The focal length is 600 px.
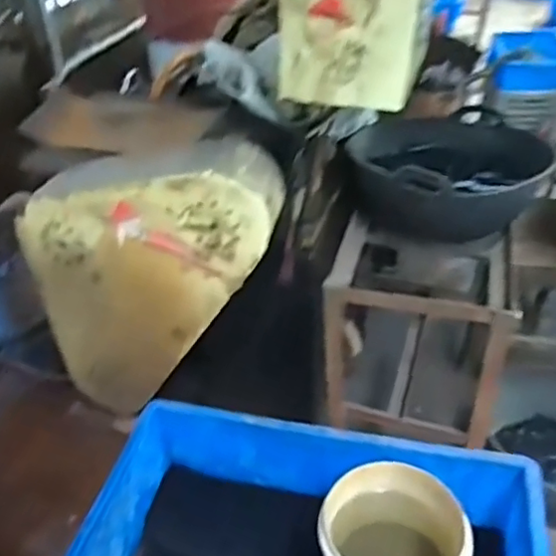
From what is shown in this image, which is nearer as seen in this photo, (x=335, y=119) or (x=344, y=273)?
(x=335, y=119)

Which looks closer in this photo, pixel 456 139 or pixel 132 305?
pixel 132 305

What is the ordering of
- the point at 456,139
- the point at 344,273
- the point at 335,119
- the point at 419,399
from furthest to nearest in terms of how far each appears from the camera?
1. the point at 419,399
2. the point at 456,139
3. the point at 344,273
4. the point at 335,119

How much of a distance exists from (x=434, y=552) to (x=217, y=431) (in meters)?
0.33

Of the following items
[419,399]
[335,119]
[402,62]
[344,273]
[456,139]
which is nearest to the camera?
[402,62]

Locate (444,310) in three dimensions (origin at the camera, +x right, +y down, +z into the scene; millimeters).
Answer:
(335, 68, 1245)

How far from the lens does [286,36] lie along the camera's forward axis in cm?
96.7

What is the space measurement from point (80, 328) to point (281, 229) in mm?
586

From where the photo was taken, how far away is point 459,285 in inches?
77.28

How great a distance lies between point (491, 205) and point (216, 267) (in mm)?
650

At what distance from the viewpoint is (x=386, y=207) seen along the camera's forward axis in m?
1.41

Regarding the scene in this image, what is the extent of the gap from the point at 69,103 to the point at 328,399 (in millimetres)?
991

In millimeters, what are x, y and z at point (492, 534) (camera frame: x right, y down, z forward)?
(276, 332, 783)

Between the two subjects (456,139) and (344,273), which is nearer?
(344,273)

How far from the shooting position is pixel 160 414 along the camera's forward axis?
0.84 metres

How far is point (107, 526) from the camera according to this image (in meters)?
0.70

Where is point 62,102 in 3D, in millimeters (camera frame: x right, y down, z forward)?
(-554, -448, 1507)

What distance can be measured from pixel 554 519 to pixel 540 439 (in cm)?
20.0

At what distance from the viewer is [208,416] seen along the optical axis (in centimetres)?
84.4

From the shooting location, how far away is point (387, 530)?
783mm

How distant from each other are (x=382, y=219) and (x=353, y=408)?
45.6cm

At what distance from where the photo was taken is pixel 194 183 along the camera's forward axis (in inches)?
43.96

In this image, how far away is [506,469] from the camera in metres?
0.75
